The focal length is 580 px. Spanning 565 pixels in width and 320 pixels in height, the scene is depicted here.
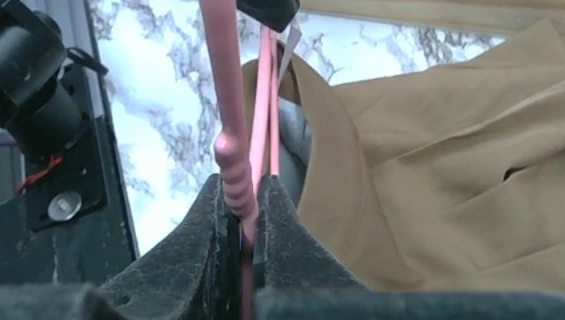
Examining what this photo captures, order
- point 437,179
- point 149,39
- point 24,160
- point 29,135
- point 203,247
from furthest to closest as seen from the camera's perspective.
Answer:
point 149,39 → point 24,160 → point 29,135 → point 437,179 → point 203,247

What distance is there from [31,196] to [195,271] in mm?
479

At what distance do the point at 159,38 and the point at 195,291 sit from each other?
0.57m

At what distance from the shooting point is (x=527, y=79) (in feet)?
1.26

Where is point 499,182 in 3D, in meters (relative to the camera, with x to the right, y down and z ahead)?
(0.129, 0.013, 0.349)

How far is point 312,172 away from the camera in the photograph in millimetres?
280

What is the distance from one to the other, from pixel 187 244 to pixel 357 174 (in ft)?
0.72

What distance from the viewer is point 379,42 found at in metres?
0.54

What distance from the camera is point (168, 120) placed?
21.25 inches

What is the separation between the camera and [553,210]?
35.1 cm

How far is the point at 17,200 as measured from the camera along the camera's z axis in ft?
1.70

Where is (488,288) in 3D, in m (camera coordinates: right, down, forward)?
(0.115, 0.071, 0.330)

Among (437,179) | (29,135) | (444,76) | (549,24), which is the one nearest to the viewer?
(437,179)

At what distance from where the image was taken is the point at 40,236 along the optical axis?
19.26 inches

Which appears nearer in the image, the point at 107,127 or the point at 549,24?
the point at 549,24

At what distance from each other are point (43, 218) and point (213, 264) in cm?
45.0

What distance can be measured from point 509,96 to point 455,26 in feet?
0.51

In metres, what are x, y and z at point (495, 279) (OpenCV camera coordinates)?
(0.119, 0.066, 0.330)

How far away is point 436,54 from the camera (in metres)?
0.51

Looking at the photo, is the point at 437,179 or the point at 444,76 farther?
the point at 444,76

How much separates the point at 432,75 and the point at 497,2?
0.384 ft

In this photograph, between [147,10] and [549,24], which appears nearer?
[549,24]

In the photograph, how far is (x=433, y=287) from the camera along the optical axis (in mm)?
345
